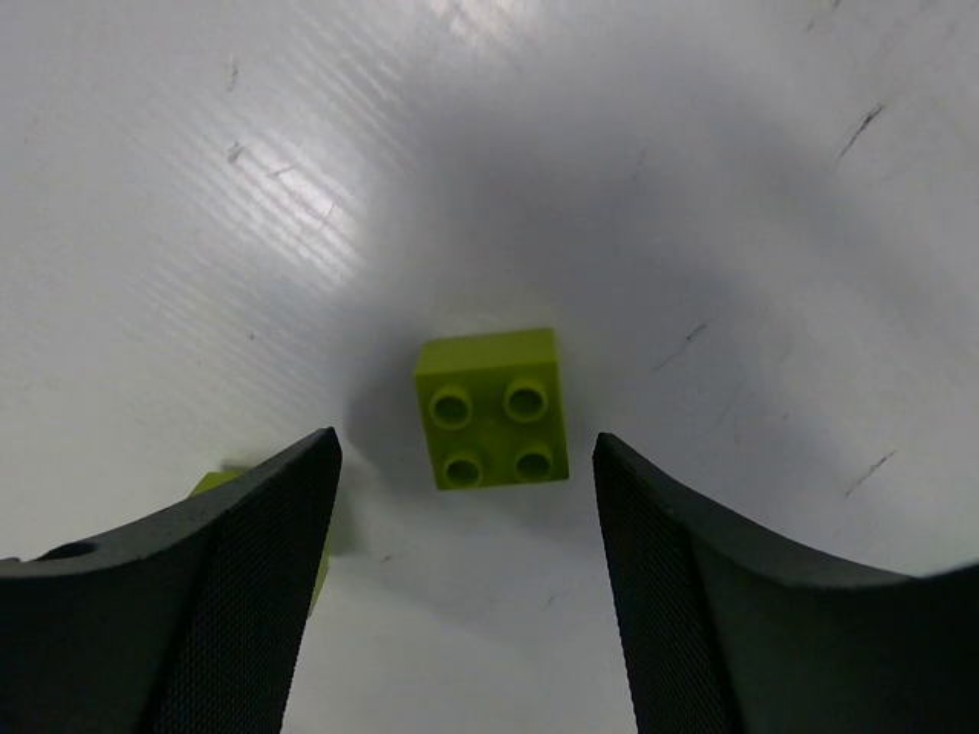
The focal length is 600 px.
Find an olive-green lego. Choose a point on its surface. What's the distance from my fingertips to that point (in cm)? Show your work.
Where the fingertips would meet: at (463, 442), depth: about 14.9 cm
Olive-green lego: at (487, 389), depth: about 12.5 cm
Ahead = object depth - fingertip depth = 12.5 - 14.9 = -2.4 cm
Right of the fingertips: about 0.6 cm
Down from the fingertips: about -1.4 cm
Total distance = sqrt(ahead^2 + right^2 + down^2) = sqrt((-2.4)^2 + 0.6^2 + (-1.4)^2) = 2.8 cm
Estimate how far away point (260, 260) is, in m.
0.137
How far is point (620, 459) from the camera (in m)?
0.123
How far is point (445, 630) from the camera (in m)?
0.184
